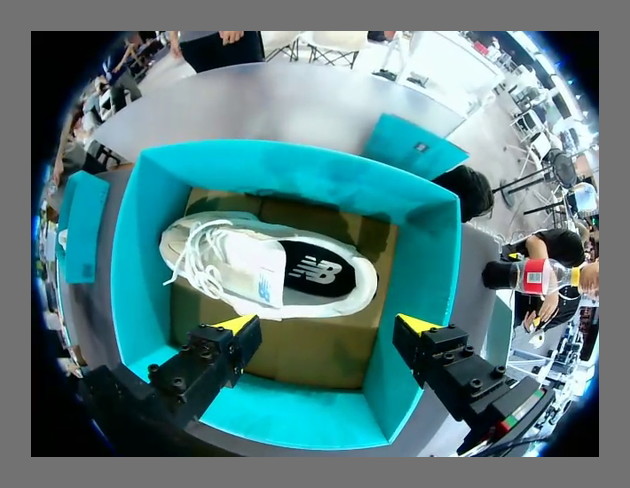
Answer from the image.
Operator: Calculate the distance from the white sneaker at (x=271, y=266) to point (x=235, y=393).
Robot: 0.202 m
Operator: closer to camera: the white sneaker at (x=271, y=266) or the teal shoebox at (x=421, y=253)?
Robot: The white sneaker
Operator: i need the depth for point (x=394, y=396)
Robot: 0.162 m
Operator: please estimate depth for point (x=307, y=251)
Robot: 0.216 m
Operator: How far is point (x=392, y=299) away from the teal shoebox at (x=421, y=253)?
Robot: 0.083 m
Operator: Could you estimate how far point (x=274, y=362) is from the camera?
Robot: 0.242 m
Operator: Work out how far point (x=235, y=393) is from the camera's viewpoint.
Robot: 0.177 m
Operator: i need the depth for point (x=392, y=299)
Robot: 0.248 m
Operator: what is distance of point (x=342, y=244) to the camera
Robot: 0.181 m
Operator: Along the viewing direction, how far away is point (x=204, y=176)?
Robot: 0.200 m
